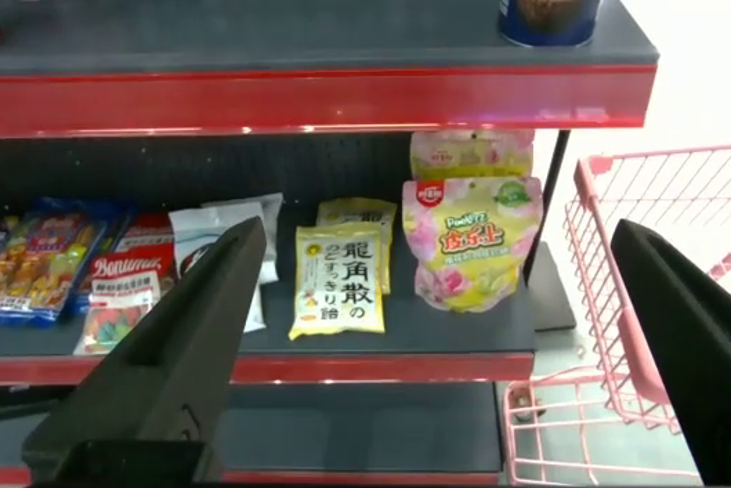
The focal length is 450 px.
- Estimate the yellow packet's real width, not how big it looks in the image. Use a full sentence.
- The width of the yellow packet is 0.127 meters.
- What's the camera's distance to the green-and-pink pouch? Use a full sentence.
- The green-and-pink pouch appears at a camera distance of 0.581 meters.
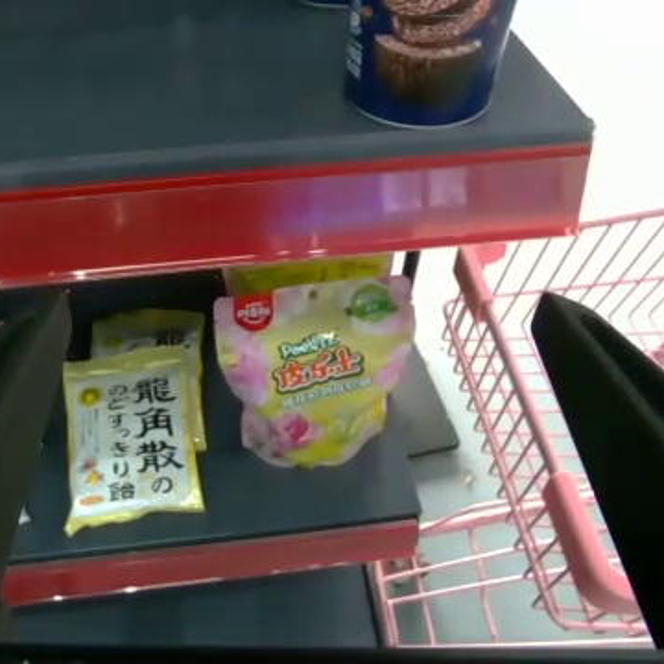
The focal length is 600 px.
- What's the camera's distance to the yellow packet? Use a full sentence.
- The yellow packet appears at a camera distance of 0.611 meters.
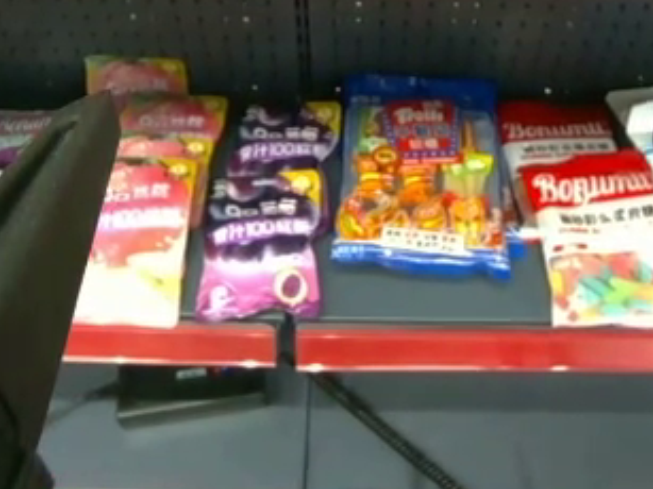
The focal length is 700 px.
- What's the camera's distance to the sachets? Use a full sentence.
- The sachets appears at a camera distance of 0.646 meters.
